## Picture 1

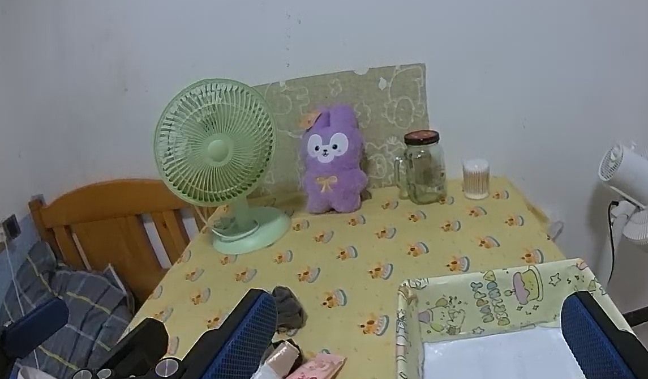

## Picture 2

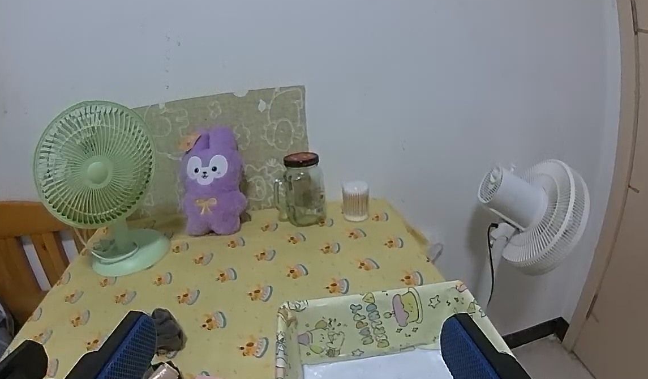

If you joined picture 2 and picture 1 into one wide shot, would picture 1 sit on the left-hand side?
Yes.

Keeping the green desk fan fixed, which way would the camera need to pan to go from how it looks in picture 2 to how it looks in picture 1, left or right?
Left.

